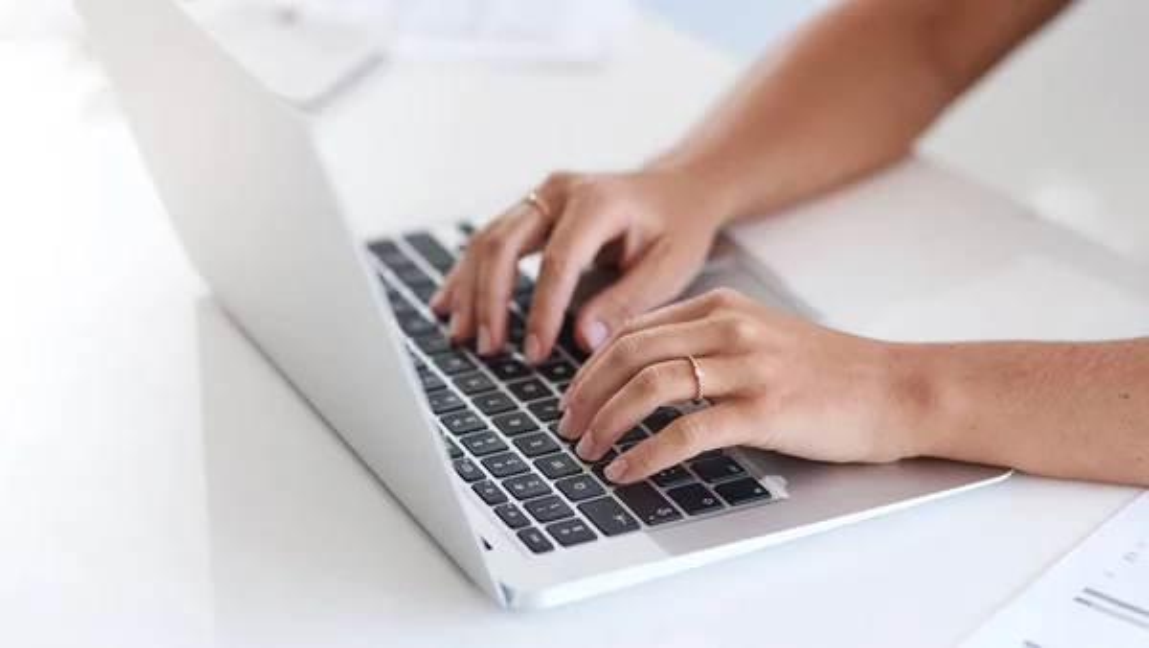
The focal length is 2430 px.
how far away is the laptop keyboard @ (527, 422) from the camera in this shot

45.2 inches

